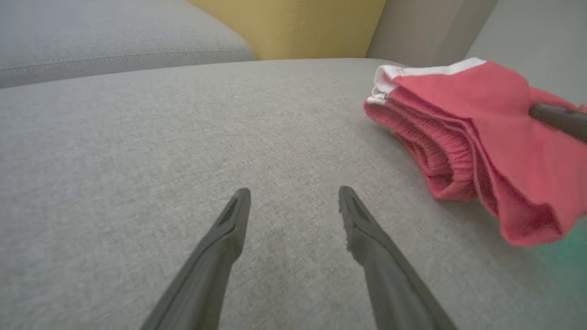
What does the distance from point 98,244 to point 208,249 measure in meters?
0.07

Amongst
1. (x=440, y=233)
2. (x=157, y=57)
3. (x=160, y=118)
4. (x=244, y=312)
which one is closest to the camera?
(x=244, y=312)

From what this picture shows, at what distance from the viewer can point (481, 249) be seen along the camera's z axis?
15.2 cm

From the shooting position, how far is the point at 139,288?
0.299 feet

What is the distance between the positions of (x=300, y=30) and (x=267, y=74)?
0.28 m

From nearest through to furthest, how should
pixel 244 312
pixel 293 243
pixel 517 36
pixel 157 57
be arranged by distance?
1. pixel 244 312
2. pixel 293 243
3. pixel 157 57
4. pixel 517 36

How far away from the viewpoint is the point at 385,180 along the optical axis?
0.578 feet

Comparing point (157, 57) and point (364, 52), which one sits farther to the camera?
point (364, 52)

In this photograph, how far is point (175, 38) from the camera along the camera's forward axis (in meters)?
0.43

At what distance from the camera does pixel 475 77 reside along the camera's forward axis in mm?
183

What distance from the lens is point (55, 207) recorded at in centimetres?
10.6

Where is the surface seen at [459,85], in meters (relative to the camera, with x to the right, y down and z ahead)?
(0.131, -0.070, 0.173)

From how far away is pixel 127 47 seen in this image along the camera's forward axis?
371 millimetres

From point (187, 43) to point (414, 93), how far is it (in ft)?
1.48

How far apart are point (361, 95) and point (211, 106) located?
18.9 centimetres

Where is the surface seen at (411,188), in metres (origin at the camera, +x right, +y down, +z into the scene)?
(0.094, 0.011, 0.177)

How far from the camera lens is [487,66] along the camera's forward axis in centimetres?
19.4

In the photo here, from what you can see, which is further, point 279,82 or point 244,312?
point 279,82

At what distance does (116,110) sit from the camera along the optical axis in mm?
174

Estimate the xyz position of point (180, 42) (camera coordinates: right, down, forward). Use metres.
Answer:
(-0.219, -0.257, 0.426)

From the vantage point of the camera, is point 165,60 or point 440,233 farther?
point 165,60

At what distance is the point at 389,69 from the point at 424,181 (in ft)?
0.31

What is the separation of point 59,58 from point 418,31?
2.409ft
